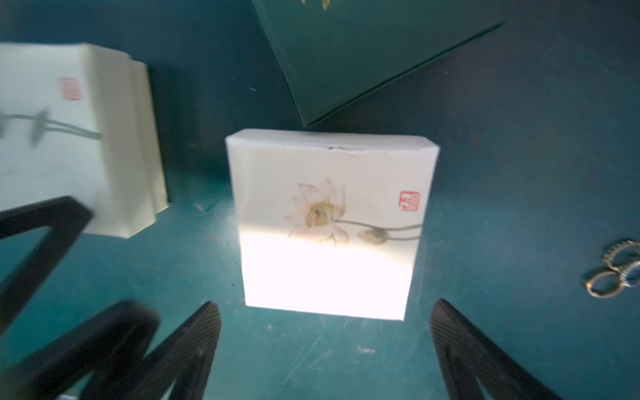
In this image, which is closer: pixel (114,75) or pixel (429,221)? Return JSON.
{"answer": "pixel (114,75)"}

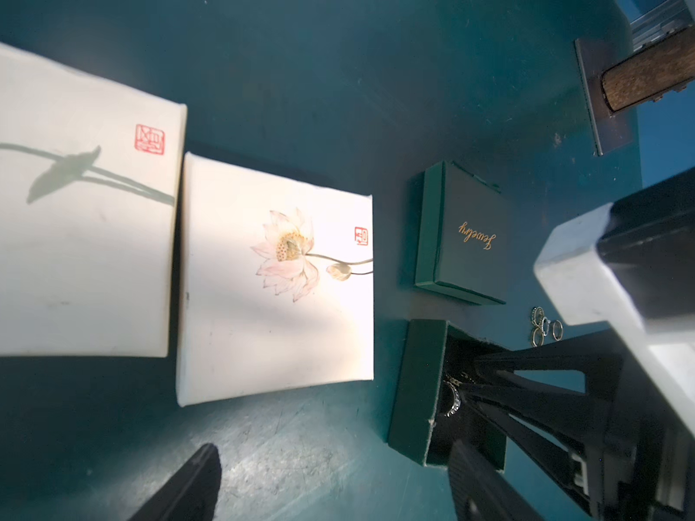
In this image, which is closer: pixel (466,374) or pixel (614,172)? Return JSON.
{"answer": "pixel (466,374)"}

